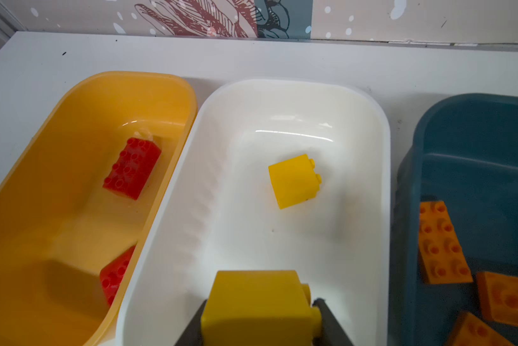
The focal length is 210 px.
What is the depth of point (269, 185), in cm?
22.7
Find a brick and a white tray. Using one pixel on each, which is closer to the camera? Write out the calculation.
Brick: pixel (257, 326), depth ≈ 7.3 cm
White tray: pixel (289, 99), depth ≈ 21.2 cm
Depths: 7.3 < 21.2
Closer to the camera: brick
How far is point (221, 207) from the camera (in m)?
0.226
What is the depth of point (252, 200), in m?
0.224
